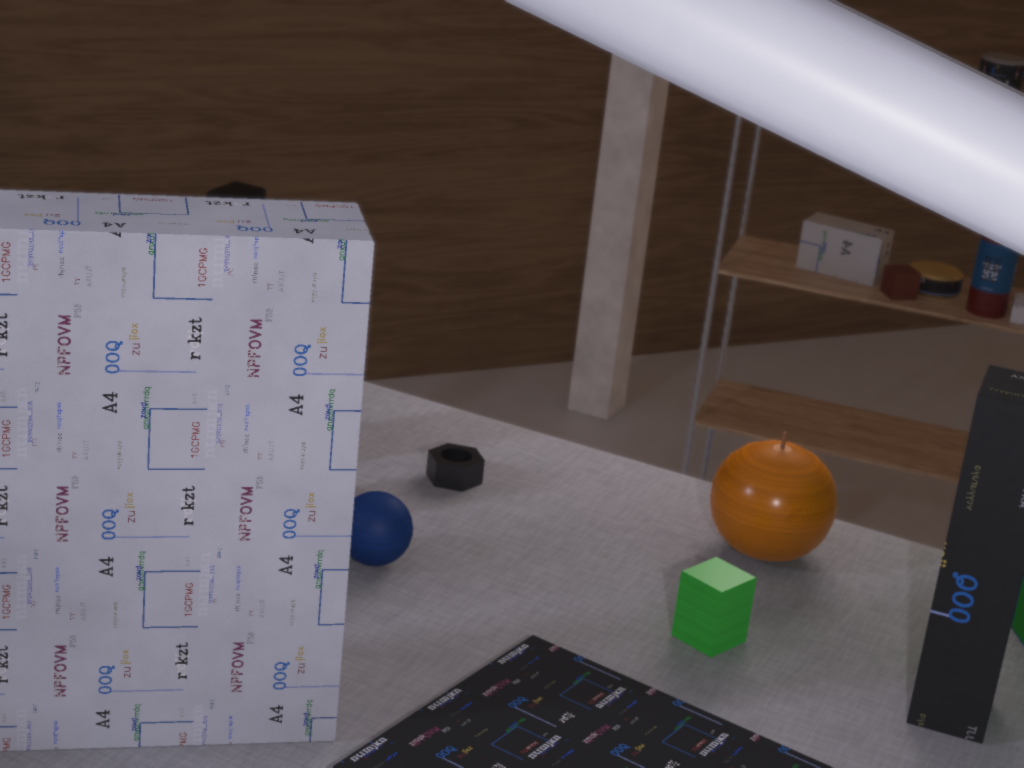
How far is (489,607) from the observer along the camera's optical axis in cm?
102.4

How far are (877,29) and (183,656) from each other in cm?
46.6

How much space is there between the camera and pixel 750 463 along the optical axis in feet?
3.560

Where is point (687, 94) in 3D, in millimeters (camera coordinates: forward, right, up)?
(3719, 354, 584)

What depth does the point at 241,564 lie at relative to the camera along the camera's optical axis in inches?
33.04

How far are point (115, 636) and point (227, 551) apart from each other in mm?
65

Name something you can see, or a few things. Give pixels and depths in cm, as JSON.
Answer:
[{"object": "block", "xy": [713, 606], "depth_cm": 98.9}, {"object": "box", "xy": [977, 569], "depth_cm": 91.5}]

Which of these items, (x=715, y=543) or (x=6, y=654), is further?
(x=715, y=543)

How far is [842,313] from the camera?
13.574 feet

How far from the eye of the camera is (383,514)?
3.387 ft

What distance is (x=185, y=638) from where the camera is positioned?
848 millimetres

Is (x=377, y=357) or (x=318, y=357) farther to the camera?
(x=377, y=357)

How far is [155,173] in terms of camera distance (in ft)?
10.727

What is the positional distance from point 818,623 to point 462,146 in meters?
2.567

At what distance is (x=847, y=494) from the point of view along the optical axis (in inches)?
132.94

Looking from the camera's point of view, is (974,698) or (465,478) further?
(465,478)

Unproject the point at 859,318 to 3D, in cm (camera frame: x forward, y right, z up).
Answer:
(416.7, 78.5, 14.8)

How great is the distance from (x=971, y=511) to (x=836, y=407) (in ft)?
7.140
